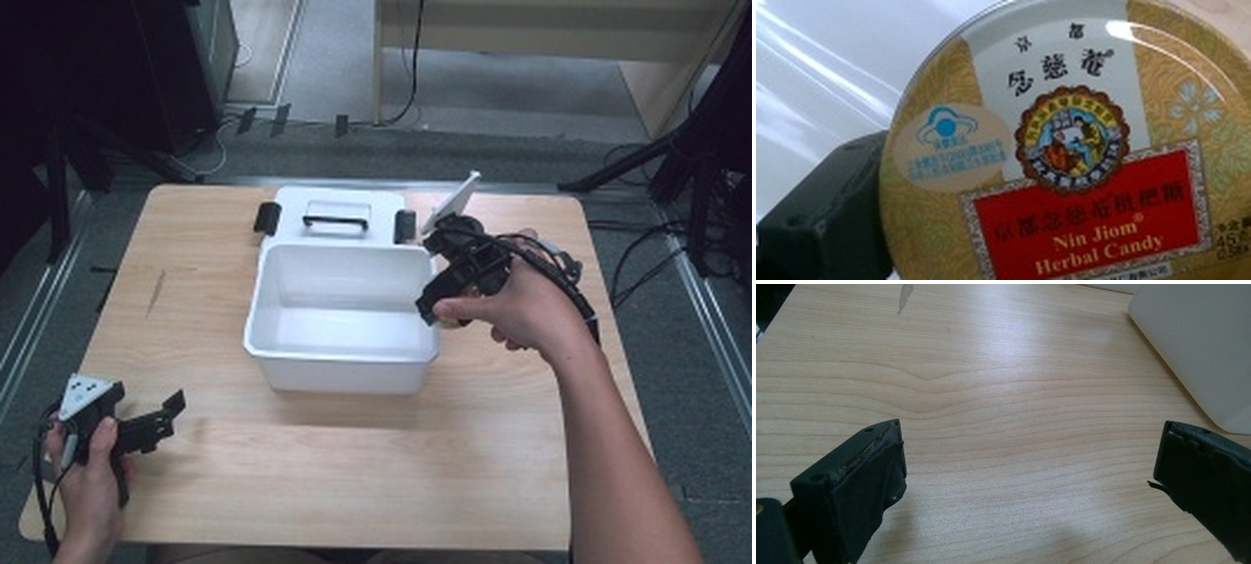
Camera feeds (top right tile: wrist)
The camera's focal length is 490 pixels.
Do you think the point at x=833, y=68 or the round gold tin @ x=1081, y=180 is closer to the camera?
I'd say the round gold tin @ x=1081, y=180.
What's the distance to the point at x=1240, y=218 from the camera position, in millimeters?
About 70 mm.
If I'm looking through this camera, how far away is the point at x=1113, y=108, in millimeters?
Approximately 66 mm.
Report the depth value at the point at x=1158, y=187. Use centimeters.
Depth: 6.9 cm.
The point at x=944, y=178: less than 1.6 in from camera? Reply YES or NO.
NO
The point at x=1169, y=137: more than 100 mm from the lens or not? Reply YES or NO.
NO
